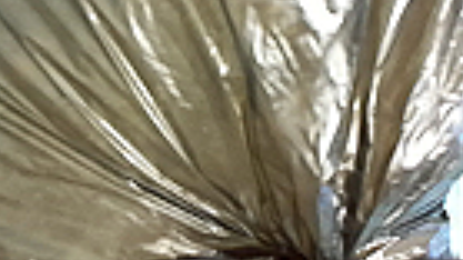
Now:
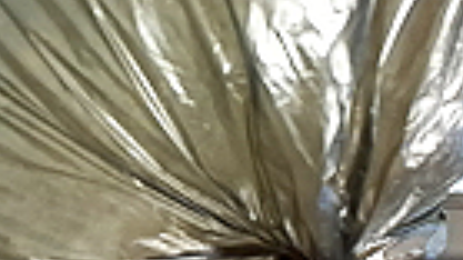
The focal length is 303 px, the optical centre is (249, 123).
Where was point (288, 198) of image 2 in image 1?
moved
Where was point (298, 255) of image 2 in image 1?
moved
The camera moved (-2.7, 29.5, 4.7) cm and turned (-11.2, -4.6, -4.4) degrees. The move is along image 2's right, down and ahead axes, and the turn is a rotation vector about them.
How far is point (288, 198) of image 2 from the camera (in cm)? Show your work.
In image 1: it moved, so can't triangulate
Depth ≈ 13.2 cm
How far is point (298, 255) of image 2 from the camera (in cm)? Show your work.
In image 1: it moved, so can't triangulate
Depth ≈ 13.8 cm
